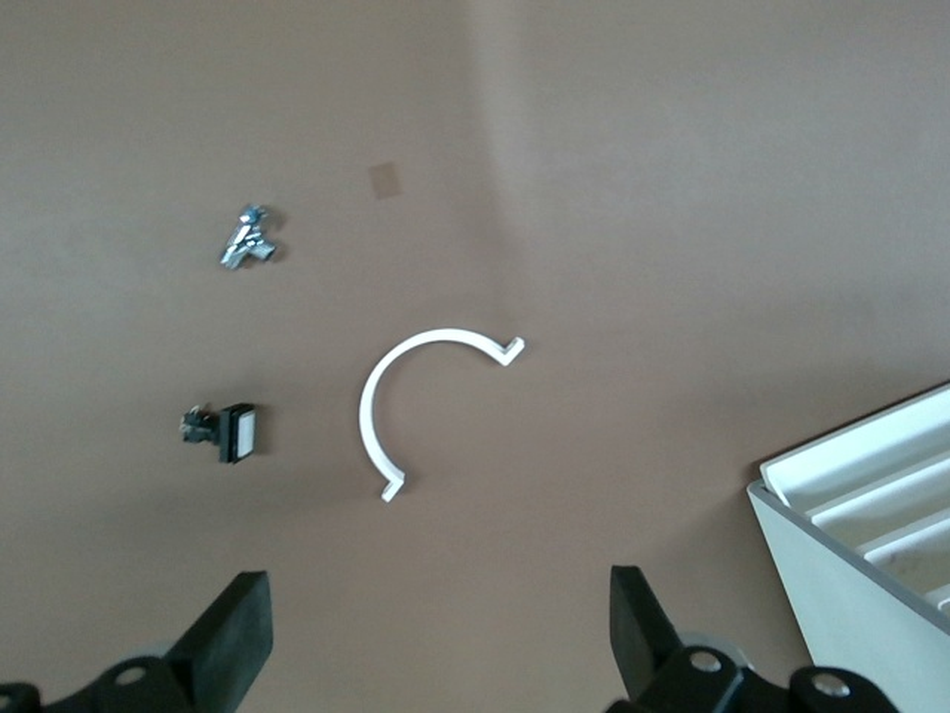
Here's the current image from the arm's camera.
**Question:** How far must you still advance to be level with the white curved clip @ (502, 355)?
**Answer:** 381 mm

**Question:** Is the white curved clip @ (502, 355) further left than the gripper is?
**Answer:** nope

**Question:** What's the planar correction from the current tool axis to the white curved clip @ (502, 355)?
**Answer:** right by 31 mm, up by 36 mm

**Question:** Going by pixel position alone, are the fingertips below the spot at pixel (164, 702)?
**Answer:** nope

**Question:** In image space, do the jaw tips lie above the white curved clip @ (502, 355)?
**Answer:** nope

